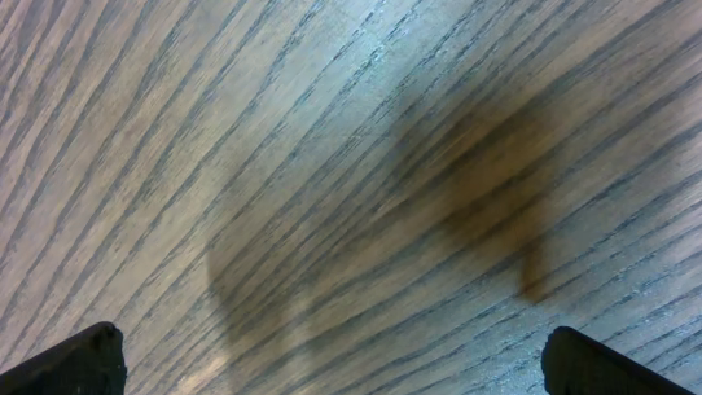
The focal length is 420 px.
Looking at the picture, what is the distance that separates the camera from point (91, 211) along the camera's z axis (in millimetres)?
138

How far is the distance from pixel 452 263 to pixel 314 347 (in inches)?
2.00

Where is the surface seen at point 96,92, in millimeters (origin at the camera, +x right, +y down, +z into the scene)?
(-79, -33, 127)

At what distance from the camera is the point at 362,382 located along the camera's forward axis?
0.424 ft

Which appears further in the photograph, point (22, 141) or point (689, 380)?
point (22, 141)

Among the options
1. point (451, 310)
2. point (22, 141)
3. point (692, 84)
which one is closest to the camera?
point (692, 84)

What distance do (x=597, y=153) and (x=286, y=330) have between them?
9.9 cm

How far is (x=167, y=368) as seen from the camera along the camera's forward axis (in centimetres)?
14.6

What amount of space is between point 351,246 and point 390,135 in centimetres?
3.3

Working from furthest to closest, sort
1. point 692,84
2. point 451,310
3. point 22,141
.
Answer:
point 22,141 > point 451,310 > point 692,84

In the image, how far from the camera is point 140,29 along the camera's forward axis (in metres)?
0.119

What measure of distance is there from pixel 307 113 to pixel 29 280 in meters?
0.126

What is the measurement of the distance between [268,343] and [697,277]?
0.384 feet

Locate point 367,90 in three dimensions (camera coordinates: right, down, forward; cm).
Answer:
(0.4, -2.8, 10.9)

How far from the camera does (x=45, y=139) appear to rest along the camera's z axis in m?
0.136

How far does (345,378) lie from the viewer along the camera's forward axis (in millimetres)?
130

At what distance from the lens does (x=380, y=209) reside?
0.115 meters

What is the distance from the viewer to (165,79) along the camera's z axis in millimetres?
121

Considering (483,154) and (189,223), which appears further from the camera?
(189,223)

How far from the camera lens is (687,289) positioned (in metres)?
0.102

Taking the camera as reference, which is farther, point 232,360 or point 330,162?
point 232,360

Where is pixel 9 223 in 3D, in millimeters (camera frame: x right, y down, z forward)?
(-123, 9, 148)

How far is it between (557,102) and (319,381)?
4.13 inches
